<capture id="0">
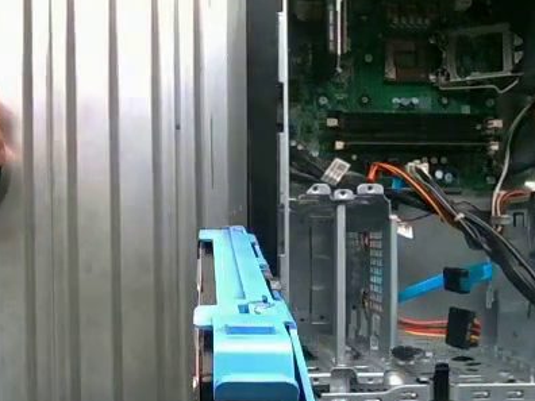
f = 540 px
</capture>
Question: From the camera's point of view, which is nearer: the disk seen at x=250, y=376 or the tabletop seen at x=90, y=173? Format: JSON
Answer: {"result": "disk"}

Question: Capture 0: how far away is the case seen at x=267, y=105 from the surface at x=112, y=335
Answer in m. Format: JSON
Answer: {"result_m": 0.276}

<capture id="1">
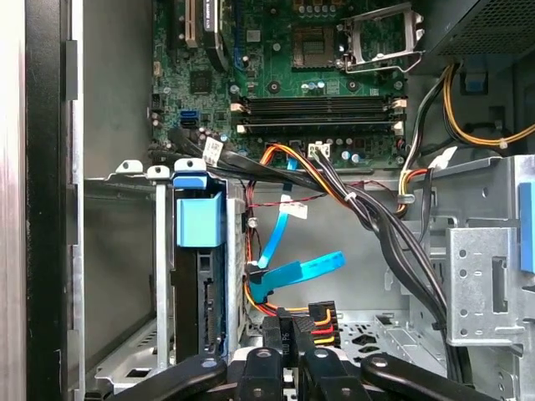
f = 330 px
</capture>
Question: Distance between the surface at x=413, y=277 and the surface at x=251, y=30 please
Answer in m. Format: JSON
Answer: {"result_m": 0.268}

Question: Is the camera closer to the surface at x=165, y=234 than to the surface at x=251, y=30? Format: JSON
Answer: {"result": true}

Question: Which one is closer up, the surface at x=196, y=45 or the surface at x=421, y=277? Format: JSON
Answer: {"result": "surface at x=421, y=277"}

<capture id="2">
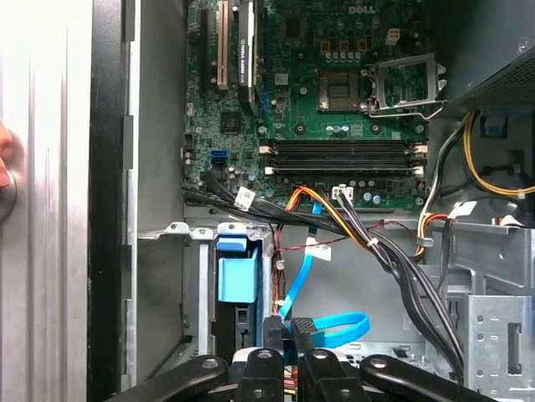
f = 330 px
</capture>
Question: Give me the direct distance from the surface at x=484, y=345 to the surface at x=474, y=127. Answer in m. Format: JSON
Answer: {"result_m": 0.235}

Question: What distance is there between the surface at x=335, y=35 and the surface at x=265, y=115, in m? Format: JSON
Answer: {"result_m": 0.107}

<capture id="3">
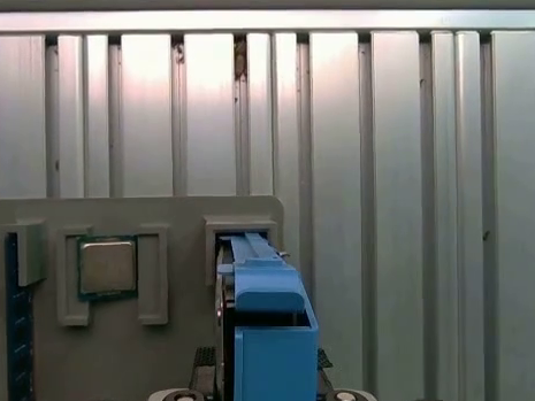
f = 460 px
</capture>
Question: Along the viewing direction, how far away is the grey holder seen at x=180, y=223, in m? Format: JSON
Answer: {"result_m": 0.278}

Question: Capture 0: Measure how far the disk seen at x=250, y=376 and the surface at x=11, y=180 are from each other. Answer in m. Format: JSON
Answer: {"result_m": 0.448}

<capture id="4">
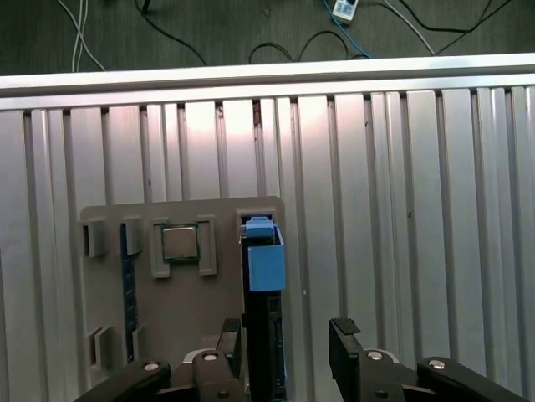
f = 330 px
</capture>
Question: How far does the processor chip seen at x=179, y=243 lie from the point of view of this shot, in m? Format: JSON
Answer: {"result_m": 0.329}

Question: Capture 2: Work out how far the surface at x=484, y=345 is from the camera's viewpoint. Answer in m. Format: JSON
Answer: {"result_m": 0.183}

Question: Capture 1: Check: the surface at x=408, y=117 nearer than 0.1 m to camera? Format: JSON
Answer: {"result": false}

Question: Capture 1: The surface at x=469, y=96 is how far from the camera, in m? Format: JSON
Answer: {"result_m": 0.321}

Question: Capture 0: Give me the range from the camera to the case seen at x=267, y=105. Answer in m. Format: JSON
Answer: {"result_m": 0.336}

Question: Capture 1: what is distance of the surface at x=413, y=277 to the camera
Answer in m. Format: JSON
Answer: {"result_m": 0.207}

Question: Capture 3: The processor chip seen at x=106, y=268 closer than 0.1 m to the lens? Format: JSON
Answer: {"result": false}

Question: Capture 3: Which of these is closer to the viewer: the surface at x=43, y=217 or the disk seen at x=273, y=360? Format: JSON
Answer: {"result": "disk seen at x=273, y=360"}

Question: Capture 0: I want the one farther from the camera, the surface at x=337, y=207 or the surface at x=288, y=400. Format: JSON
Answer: {"result": "surface at x=337, y=207"}

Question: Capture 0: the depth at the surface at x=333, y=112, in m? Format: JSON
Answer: {"result_m": 0.491}

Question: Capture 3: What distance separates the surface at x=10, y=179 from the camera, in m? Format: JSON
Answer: {"result_m": 0.275}

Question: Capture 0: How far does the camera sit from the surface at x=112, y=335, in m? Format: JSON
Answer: {"result_m": 0.483}

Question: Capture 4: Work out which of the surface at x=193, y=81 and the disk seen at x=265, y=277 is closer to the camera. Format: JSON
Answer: {"result": "disk seen at x=265, y=277"}

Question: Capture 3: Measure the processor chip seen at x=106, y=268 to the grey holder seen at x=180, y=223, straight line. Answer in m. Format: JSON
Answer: {"result_m": 0.051}

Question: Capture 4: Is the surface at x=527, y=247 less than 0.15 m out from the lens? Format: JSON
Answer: {"result": false}

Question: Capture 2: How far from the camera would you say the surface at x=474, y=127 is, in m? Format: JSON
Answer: {"result_m": 0.333}

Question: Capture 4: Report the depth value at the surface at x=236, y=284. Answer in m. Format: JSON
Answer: {"result_m": 0.343}

